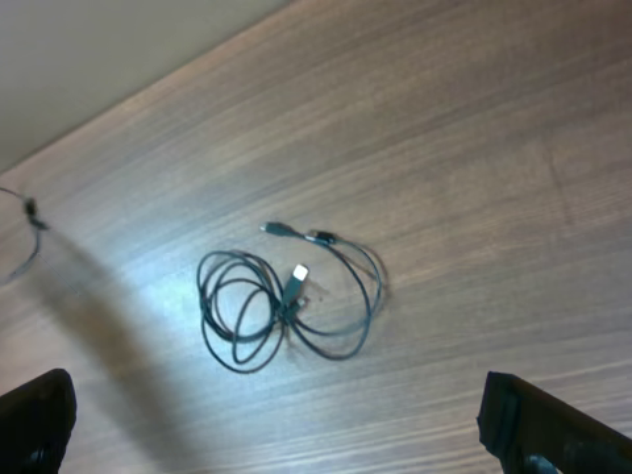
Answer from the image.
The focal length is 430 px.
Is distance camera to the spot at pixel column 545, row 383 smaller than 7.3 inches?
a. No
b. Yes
a
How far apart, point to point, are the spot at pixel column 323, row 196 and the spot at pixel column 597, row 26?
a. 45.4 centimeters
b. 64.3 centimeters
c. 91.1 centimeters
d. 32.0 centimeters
d
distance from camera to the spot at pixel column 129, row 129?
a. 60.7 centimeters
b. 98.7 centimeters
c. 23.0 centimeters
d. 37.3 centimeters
a
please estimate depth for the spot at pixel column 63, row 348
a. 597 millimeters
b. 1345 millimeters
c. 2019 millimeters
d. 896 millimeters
a
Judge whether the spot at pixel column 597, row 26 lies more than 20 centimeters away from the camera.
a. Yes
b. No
a
